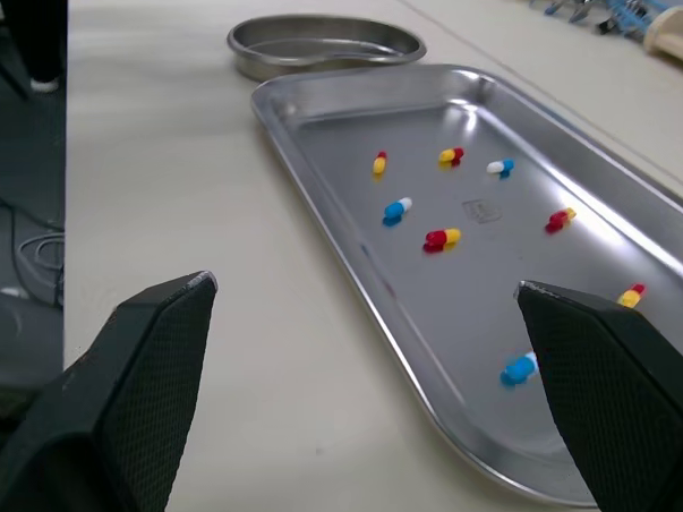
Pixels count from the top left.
What distance separates pixel (571, 244) from the tray at (346, 131)?
Options: 2 in | 7 in | 3 in | 13 in
=> 7 in
Guess how far the tray at (346, 131) is from the lens.
Options: 2 in | 7 in | 3 in | 13 in
=> 13 in
Can you tell how far pixel (66, 306) is from the camera?
Options: 7 in | 15 in
=> 7 in
Tell me how far into the scene pixel (571, 244) sits, measured from the camera.
Options: 10 in | 15 in
=> 10 in
